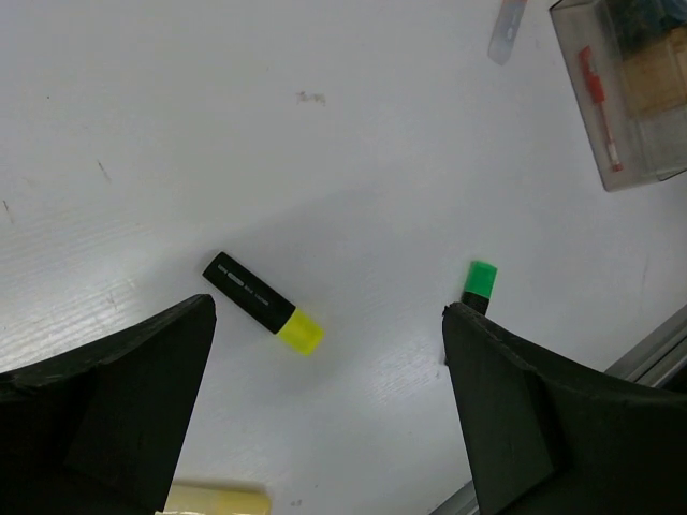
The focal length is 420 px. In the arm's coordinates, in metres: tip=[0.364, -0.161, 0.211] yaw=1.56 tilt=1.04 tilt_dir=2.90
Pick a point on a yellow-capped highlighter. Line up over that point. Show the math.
Yellow-capped highlighter: at (282, 319)
Where the gripper would land: (246, 309)
Gap right in the picture ≈ 0.027 m
Gap up in the picture ≈ -0.008 m
Picture right, in the arm's axes = (cos(yaw), sin(yaw)) = (cos(1.56), sin(1.56)) = (0.011, 1.000)
Picture up, in the arm's axes = (-sin(yaw), cos(yaw)) = (-1.000, 0.011)
Move = gap right · picture right + gap up · picture up = 0.027 · (0.011, 1.000) + (-0.008) · (-1.000, 0.011) = (0.008, 0.027) m
Goal = tip + move = (0.364, -0.161) + (0.008, 0.027) = (0.372, -0.134) m
Distance to move = √(0.008² + 0.027²) = 0.028 m
Already lined up (within 0.02 m)? 0.028 ≥ 0.02, so no
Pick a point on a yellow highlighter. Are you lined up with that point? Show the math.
Yellow highlighter: at (185, 499)
Where the gripper would land: (246, 309)
Gap right in the picture ≈ -0.039 m
Gap up in the picture ≈ -0.135 m
Picture right, in the arm's axes = (cos(yaw), sin(yaw)) = (cos(1.56), sin(1.56)) = (0.011, 1.000)
Picture up, in the arm's axes = (-sin(yaw), cos(yaw)) = (-1.000, 0.011)
Move = gap right · picture right + gap up · picture up = -0.039 · (0.011, 1.000) + (-0.135) · (-1.000, 0.011) = (0.135, -0.040) m
Goal = tip + move = (0.364, -0.161) + (0.135, -0.040) = (0.499, -0.201) m
Distance to move = √(0.135² + (-0.040)²) = 0.141 m
Lined up (within 0.02 m)? 0.141 ≥ 0.02, so no
